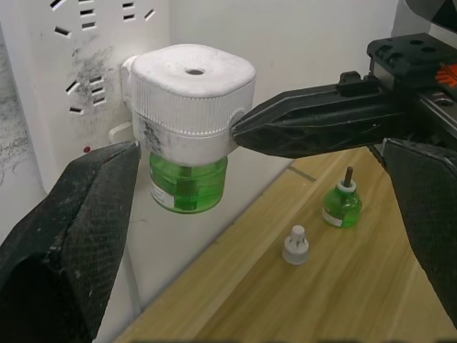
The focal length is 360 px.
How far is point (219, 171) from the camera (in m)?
0.186
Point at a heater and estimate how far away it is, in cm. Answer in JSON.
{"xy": [192, 103], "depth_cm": 15.4}
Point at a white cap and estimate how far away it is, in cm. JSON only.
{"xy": [295, 245], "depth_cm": 37.4}
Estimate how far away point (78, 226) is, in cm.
6.5
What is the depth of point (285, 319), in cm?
32.7
